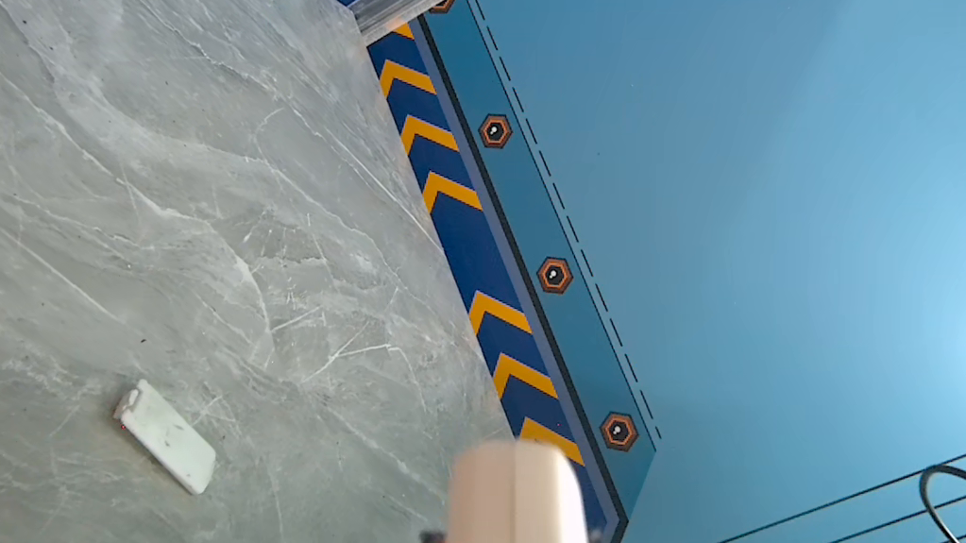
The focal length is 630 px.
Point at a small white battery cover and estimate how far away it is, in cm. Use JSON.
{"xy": [165, 449], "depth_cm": 31.0}
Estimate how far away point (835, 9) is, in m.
0.749
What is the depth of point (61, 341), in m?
0.290
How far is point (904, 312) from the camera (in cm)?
71.5
